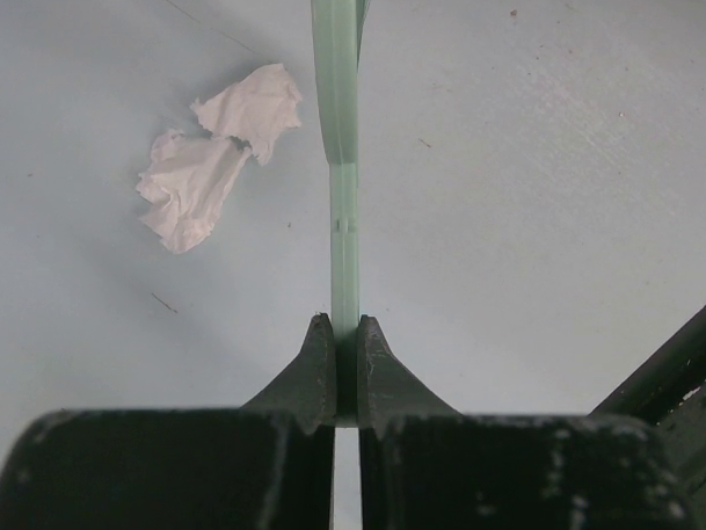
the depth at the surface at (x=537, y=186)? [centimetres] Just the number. 32.4
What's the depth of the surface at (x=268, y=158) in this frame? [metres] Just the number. 0.329
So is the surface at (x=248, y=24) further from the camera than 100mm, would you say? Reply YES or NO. YES
